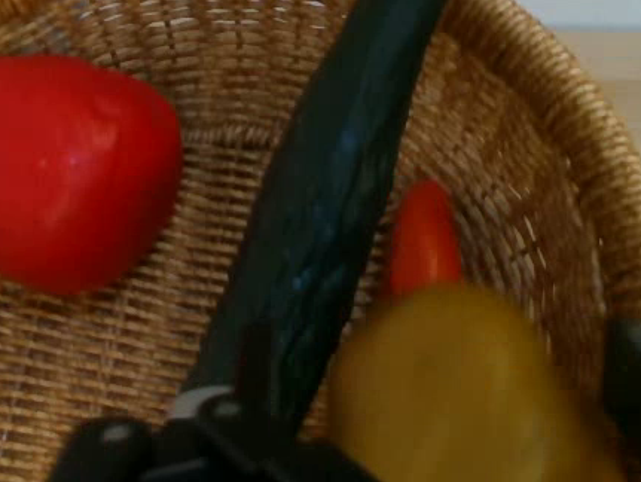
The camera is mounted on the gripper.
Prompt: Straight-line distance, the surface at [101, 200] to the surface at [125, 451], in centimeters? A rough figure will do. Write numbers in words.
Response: Fifteen centimetres.

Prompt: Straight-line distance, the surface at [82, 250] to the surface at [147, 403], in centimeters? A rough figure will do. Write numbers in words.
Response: Six centimetres.

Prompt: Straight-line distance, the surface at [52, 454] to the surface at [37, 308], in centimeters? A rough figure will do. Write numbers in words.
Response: Five centimetres.

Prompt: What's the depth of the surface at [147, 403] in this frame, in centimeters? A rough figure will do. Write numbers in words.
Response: Twenty-nine centimetres.

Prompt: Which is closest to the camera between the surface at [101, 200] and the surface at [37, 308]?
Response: The surface at [101, 200].

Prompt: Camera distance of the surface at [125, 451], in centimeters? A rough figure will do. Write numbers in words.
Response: Twelve centimetres.

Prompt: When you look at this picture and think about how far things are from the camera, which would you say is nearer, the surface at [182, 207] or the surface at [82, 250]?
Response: The surface at [82, 250].

